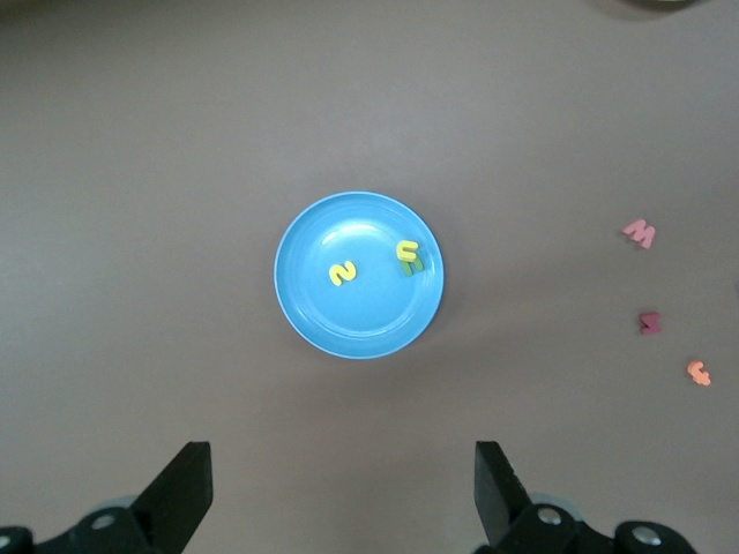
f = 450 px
estimated width of the blue plate (cm):
19.6
camera range to the blue plate (cm):
54.5
